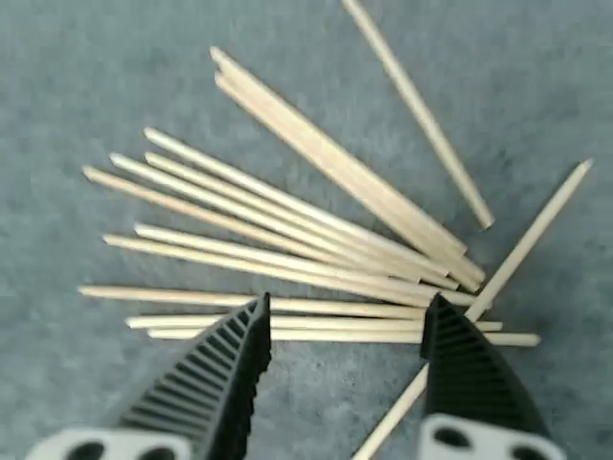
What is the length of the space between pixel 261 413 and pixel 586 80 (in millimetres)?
245

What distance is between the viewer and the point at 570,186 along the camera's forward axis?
0.220 meters

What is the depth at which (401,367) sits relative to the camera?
0.210m

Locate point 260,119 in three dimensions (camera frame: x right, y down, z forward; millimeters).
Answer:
(-27, -65, 254)

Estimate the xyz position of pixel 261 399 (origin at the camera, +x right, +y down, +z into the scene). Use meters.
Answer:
(-0.022, 0.084, 0.216)

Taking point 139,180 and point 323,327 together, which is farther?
point 139,180

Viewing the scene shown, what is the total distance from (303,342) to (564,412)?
12.4 centimetres

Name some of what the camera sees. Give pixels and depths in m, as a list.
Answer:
- chopsticks [316,241]: 0.229 m

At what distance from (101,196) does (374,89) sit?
17.3 cm

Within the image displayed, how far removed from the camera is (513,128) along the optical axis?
0.232m

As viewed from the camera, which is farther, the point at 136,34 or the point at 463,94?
the point at 136,34

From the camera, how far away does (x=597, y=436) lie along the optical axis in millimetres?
192

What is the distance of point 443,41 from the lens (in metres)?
0.252

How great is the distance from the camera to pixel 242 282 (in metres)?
0.232

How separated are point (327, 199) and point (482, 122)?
0.094m

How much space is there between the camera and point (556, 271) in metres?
0.211

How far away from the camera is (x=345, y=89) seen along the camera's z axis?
252 mm
